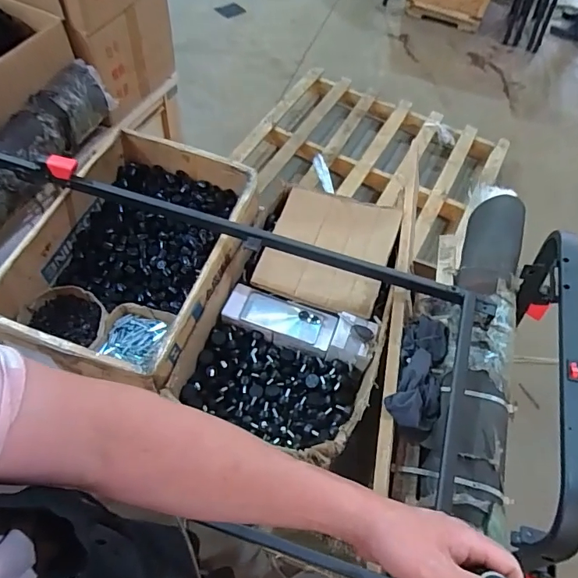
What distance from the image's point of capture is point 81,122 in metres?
1.131

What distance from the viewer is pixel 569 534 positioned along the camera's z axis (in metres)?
0.492

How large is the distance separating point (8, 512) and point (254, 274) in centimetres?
64.1

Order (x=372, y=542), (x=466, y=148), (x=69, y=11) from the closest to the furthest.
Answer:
(x=372, y=542), (x=69, y=11), (x=466, y=148)

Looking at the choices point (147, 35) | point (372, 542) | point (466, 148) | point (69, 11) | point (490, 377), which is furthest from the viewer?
point (466, 148)

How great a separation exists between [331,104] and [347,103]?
8.3cm

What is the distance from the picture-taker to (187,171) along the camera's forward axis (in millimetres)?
1063

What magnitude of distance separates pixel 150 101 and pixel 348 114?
1.249 metres

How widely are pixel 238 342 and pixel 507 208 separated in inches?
25.74

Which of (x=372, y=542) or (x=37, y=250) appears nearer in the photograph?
(x=372, y=542)

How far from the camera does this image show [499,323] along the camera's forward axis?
80.5 cm

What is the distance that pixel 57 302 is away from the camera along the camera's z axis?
2.971 feet

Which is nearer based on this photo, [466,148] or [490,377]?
[490,377]

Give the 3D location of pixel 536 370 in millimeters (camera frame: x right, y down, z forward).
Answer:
(941, 313, 1719)

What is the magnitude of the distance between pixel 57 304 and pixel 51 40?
725 millimetres

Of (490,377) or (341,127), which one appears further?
(341,127)

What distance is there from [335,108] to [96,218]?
178.7 centimetres

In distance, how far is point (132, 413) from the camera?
1.254ft

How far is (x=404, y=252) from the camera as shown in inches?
36.84

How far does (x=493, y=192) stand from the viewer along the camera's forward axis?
1045 millimetres

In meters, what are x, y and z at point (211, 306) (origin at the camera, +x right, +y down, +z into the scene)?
(-0.148, 0.034, 0.866)

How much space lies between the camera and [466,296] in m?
0.798

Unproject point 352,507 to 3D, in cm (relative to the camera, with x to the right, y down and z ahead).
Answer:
(5.6, 19.4, 39.4)
